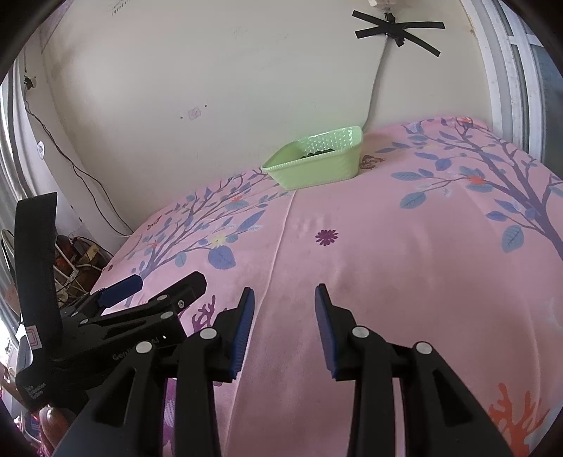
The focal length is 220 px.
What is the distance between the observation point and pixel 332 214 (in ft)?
0.863

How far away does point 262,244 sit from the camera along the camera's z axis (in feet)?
0.899

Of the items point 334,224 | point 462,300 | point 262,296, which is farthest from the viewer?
point 334,224

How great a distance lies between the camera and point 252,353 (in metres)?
0.163

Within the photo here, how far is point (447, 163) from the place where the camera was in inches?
9.63

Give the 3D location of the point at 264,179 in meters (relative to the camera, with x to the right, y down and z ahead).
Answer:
(-0.042, -0.137, 0.473)

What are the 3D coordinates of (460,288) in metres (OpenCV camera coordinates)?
(0.139, 0.038, 0.124)

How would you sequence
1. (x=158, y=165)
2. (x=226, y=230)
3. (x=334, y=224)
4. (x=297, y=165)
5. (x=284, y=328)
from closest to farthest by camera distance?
(x=284, y=328), (x=334, y=224), (x=297, y=165), (x=226, y=230), (x=158, y=165)

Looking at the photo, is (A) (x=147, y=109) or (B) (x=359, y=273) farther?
(A) (x=147, y=109)

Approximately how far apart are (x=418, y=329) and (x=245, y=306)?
0.120 m

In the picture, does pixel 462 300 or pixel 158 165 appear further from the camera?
pixel 158 165

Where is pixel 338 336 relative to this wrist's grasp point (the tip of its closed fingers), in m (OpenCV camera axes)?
(0.021, 0.002, -0.051)

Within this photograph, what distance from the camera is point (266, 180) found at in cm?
45.9

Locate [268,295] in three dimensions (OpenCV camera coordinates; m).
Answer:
(-0.014, 0.053, 0.206)

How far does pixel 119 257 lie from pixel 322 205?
59.0cm

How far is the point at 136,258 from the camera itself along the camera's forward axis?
43.8 centimetres

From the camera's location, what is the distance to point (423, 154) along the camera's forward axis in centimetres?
29.1

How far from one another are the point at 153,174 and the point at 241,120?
13.26 inches

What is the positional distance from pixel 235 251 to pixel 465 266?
26.7 cm

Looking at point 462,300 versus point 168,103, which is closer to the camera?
point 462,300

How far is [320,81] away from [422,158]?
260mm

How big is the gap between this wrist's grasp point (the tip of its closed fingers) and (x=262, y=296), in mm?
83

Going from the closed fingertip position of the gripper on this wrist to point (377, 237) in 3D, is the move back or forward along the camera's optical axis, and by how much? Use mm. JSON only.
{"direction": "forward", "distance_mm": 74}

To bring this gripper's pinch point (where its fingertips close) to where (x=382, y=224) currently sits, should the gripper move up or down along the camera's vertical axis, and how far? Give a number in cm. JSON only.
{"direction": "up", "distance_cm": 5.3}

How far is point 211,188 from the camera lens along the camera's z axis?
570mm

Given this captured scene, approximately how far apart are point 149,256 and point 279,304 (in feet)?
1.179

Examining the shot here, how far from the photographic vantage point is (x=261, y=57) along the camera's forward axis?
0.335m
